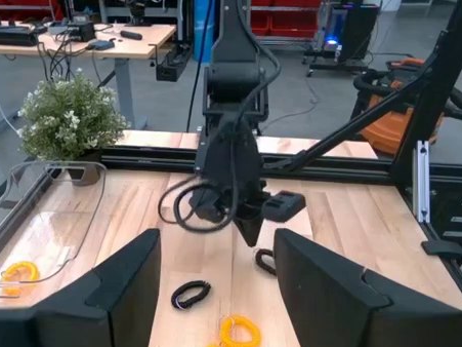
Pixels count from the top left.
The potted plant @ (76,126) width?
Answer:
185 millimeters
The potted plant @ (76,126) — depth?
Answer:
576 millimeters
